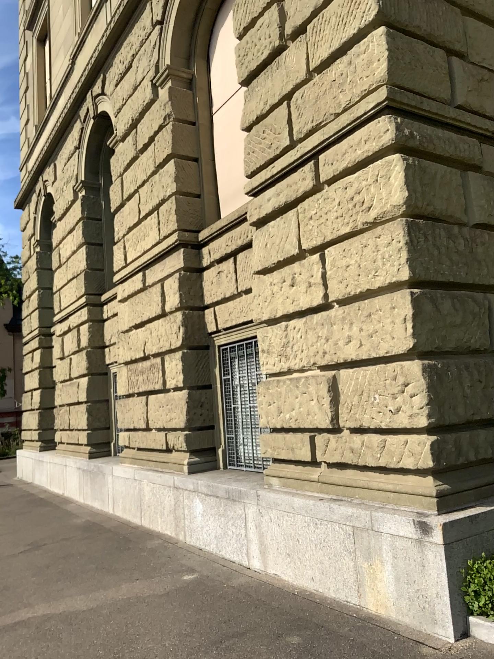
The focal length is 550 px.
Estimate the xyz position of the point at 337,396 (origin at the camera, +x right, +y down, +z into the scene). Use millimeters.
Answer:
(714, 580, 4312)

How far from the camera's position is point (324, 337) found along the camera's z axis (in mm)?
4473

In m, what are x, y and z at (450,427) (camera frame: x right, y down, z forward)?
(1.45, 0.74, 3.91)

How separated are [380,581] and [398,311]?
1841 millimetres

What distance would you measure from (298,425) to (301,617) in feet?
4.96

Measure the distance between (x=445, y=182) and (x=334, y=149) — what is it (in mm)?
926

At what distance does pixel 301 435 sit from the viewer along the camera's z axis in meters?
4.68

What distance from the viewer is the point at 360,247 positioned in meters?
4.18

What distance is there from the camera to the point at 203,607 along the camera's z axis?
405cm

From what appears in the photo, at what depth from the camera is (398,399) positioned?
3.82 m

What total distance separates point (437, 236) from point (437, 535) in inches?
84.1

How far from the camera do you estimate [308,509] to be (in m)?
4.32

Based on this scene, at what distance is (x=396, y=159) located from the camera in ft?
13.3

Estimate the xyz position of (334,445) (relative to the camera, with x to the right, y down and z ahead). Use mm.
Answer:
(700, 971, 4352)

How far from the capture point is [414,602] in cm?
342

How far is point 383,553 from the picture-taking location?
3.72 metres
